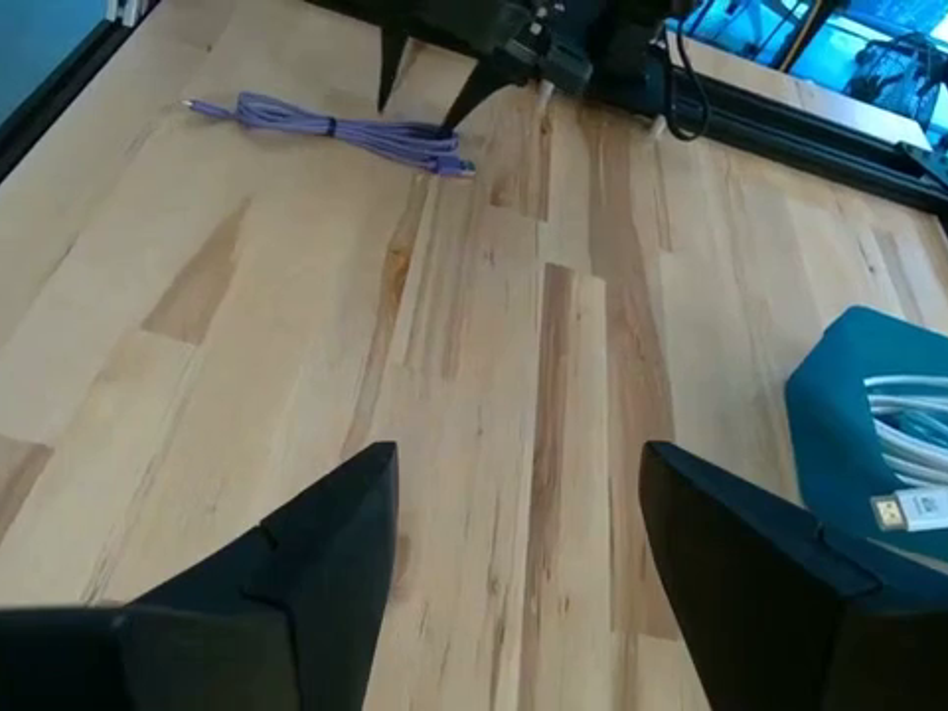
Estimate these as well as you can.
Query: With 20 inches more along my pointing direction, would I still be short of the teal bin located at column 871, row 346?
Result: no
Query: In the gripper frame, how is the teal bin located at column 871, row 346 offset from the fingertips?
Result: right by 9.0 inches, down by 2.8 inches, forward by 10.3 inches
